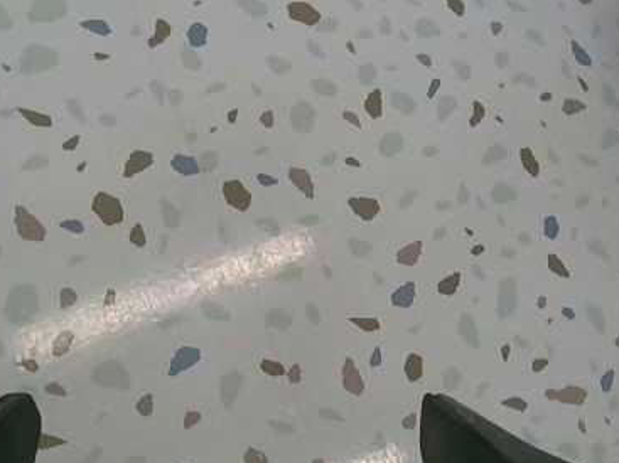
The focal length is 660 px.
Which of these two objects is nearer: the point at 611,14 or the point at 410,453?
the point at 410,453

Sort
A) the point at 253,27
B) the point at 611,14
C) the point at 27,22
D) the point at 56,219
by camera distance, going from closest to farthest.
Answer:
the point at 56,219 → the point at 27,22 → the point at 253,27 → the point at 611,14

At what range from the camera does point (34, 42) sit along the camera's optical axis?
0.351 metres

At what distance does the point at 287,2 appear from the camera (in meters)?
0.416

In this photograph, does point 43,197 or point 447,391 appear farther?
point 447,391

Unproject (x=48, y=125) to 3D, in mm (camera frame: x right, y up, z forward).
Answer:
(-137, 55, 341)

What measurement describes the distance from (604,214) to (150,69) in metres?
0.310

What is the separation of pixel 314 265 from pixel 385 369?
71 mm

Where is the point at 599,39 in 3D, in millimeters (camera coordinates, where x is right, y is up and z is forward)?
(208, 137, 504)

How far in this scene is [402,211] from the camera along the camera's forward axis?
40.3 centimetres

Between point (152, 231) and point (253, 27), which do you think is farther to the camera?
point (253, 27)

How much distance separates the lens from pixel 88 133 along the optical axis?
1.139 feet

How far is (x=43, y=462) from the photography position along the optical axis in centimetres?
29.2

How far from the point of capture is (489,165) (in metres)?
0.436

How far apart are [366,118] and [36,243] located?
0.207 meters

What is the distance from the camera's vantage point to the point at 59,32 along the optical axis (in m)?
0.358

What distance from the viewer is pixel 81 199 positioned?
0.336 meters

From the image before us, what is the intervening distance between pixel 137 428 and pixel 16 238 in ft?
0.368

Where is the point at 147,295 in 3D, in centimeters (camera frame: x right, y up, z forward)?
(-8.4, -3.3, 33.3)

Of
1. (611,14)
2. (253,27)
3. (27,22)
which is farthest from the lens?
(611,14)

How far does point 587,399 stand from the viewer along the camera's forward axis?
411 mm

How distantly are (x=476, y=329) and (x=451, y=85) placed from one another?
0.524ft

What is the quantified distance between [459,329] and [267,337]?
0.393 feet
